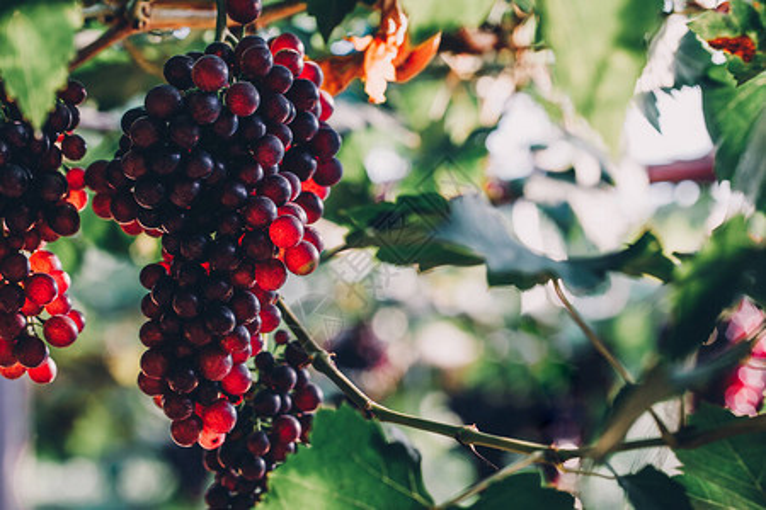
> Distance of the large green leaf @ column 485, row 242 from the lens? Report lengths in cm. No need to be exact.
46
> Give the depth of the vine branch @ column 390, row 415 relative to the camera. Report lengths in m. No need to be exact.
0.45
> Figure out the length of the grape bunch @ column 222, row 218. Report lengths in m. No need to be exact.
0.16
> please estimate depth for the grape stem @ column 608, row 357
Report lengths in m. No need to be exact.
0.46
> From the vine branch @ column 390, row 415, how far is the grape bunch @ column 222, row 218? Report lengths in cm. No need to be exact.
11
